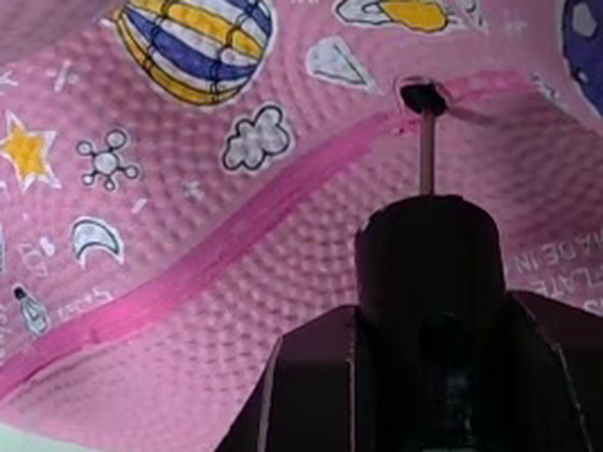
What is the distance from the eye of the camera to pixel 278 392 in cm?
7.8

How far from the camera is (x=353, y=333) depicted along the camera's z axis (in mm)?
91

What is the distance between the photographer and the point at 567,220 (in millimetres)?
116

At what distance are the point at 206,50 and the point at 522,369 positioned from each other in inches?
2.29

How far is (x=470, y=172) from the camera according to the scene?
120 mm

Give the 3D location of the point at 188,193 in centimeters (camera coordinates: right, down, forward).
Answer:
(-1.5, -0.4, 12.2)

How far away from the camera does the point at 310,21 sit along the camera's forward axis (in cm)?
11.1

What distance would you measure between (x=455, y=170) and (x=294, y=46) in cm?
2.7

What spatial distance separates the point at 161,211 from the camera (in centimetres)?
12.2

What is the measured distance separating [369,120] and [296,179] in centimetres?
1.3

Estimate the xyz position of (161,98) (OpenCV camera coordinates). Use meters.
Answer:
(-0.018, -0.017, 0.120)

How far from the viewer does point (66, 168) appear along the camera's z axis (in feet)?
0.396

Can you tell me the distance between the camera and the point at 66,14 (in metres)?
0.067

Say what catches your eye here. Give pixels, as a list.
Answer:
- thin metal needle [425, 152]
